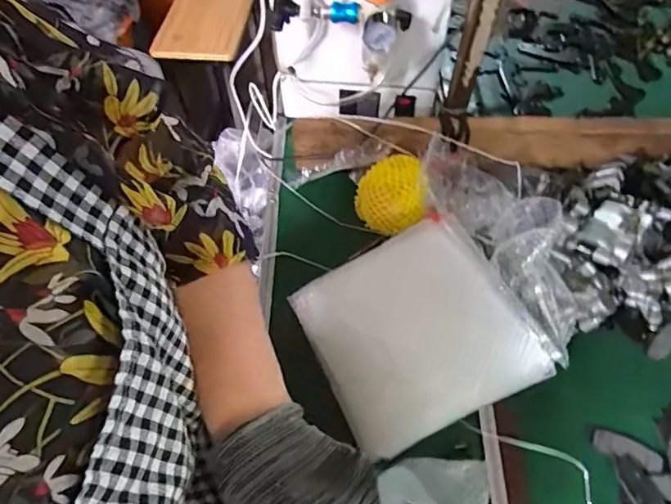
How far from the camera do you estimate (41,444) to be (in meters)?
0.181

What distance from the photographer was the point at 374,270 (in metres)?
0.582

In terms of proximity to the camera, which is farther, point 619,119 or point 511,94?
point 511,94

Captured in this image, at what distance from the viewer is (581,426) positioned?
56.0 cm

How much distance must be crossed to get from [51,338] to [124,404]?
1.55 inches

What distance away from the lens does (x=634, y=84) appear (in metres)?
0.857

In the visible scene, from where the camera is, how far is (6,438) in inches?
6.86

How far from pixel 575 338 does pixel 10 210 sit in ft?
2.032

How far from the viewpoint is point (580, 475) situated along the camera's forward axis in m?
0.514

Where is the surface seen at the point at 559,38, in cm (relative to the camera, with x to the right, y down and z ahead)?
(42.2, -40.3, 92.3)

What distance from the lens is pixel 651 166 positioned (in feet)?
2.174

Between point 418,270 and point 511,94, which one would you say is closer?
point 418,270

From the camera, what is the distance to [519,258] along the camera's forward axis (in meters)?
0.583

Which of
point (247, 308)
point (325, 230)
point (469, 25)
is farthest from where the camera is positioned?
point (325, 230)

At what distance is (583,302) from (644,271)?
0.094 m

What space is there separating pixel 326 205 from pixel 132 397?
1.704 ft

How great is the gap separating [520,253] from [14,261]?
0.520m

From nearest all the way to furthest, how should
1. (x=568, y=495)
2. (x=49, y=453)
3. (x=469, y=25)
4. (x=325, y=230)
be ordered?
(x=49, y=453), (x=568, y=495), (x=469, y=25), (x=325, y=230)

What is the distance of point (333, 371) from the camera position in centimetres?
55.2

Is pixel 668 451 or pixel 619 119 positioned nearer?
pixel 668 451

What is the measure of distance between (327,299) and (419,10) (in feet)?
1.216

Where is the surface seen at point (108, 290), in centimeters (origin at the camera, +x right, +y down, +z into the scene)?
(-10.0, 1.7, 21.6)

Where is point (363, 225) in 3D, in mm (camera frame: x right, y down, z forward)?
(40, -37, 685)
